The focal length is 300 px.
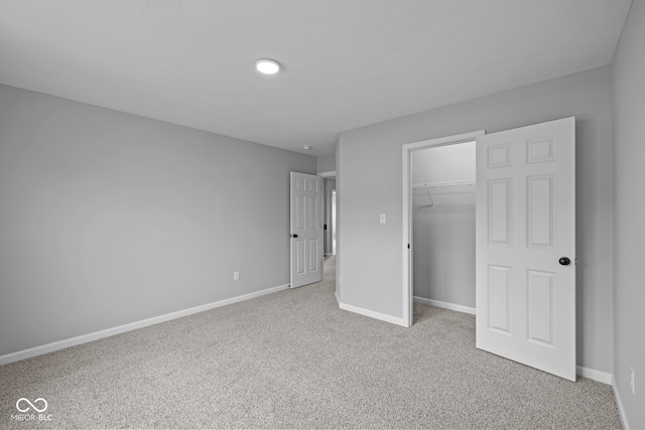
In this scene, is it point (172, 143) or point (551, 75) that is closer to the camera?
point (551, 75)

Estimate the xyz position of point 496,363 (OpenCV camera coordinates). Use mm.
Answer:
(1464, 1248, 2502)

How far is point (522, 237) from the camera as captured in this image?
248 centimetres

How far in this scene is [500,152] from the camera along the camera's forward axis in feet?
8.52

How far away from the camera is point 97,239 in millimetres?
3062

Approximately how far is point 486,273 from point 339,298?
80.6 inches

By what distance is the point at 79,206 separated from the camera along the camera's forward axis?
2.95 m

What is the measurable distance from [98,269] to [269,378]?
2172 millimetres

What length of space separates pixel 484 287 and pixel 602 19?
80.7 inches

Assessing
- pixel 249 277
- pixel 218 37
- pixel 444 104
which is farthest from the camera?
pixel 249 277

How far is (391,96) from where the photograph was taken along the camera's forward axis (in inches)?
111

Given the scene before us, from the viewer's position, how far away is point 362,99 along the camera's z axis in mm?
2889

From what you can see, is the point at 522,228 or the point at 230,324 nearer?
the point at 522,228

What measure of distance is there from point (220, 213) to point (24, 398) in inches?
100

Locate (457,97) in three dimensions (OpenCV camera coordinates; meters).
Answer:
(1.28, -1.12, 2.82)

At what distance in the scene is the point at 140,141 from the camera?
11.1ft

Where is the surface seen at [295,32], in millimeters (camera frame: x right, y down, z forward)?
(-165, -1127, 1836)

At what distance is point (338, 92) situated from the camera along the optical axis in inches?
107

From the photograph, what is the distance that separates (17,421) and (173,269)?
194 centimetres

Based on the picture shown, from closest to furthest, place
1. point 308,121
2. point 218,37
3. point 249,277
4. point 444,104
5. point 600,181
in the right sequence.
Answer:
point 218,37 → point 600,181 → point 444,104 → point 308,121 → point 249,277

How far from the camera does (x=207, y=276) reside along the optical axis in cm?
402

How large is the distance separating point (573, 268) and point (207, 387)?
2.86 m

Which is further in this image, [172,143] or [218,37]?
[172,143]
